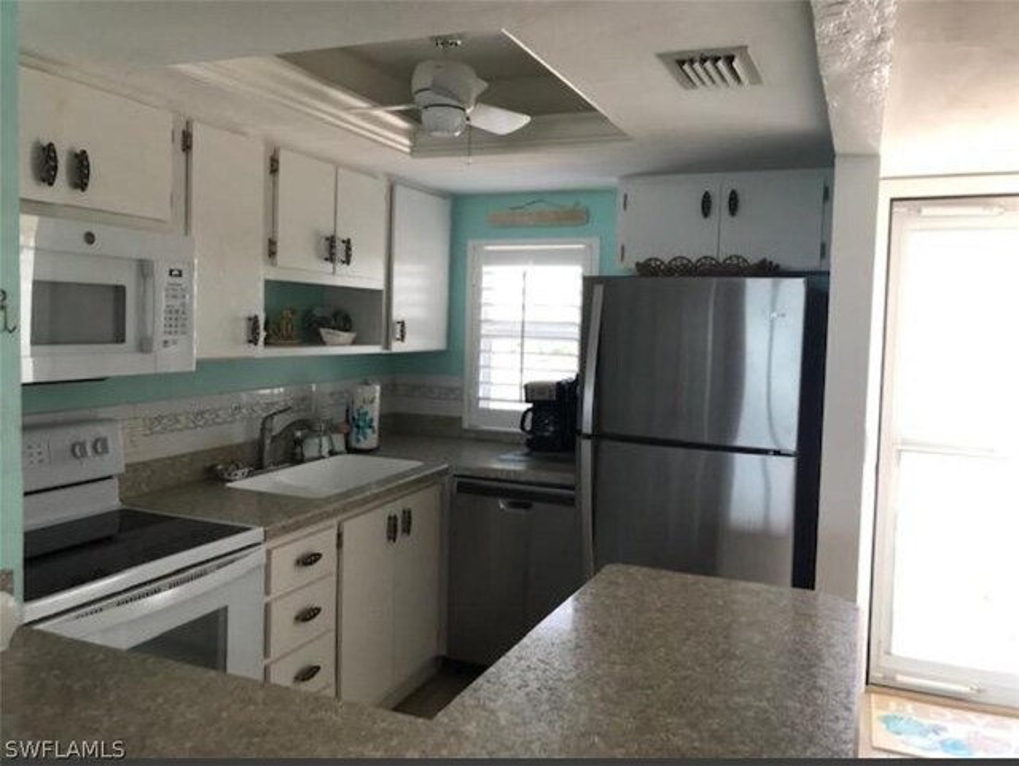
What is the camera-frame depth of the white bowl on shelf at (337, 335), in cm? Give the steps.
Edge pixels: (319, 332), (355, 337)
Actual span parallel to the image plane: about 15.1 cm
Span in pixels = sqrt((355 - 319)^2 + (337 - 332)^2) = 36 px
Focal length: about 850 px
Distance = focal length * actual span / span in pixels = 850 * 15.1 / 36 = 356.5 cm
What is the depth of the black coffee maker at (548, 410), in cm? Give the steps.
Edge pixels: (548, 381), (548, 453)
Actual span parallel to the image plane: about 31.2 cm
Span in pixels = 453 - 381 = 72 px
Distance = focal length * actual span / span in pixels = 850 * 31.2 / 72 = 368.3 cm
